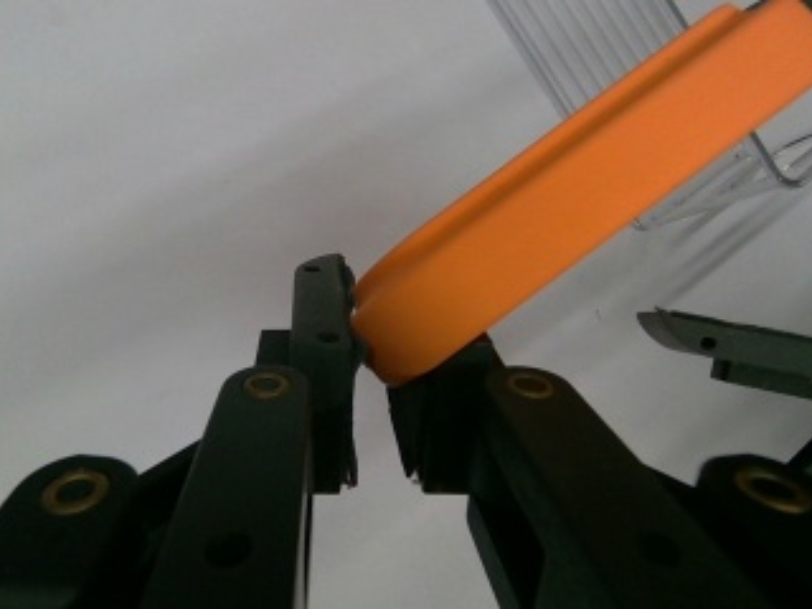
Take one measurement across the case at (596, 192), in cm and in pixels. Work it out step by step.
True span: about 1.9 cm
Endpoints: (551, 132), (621, 226)
Span in pixels = sqrt((621 - 551)^2 + (226 - 132)^2) = 117 px
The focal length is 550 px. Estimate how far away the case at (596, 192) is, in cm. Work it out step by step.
Distance from the camera = focal length * true span / span in pixels = 550 * 1.9 / 117 = 8.9 cm
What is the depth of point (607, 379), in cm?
26.5
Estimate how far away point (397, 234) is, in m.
0.249
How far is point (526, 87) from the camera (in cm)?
27.6
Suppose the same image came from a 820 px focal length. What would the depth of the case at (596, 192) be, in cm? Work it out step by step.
Distance from the camera = focal length * true span / span in pixels = 820 * 1.9 / 117 = 13.3 cm
